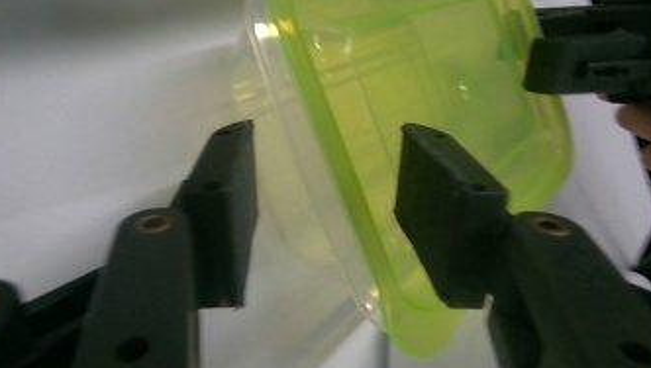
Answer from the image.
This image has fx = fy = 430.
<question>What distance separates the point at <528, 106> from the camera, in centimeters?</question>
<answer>approximately 19.9 centimeters</answer>
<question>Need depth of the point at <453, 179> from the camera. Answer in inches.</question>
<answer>approximately 3.3 inches</answer>
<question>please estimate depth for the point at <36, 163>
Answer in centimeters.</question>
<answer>approximately 9.7 centimeters</answer>
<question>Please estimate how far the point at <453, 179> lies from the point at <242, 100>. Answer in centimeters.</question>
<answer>approximately 8.2 centimeters</answer>
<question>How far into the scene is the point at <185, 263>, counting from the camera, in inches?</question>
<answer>approximately 2.5 inches</answer>
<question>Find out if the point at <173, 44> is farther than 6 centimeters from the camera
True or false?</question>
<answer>true</answer>
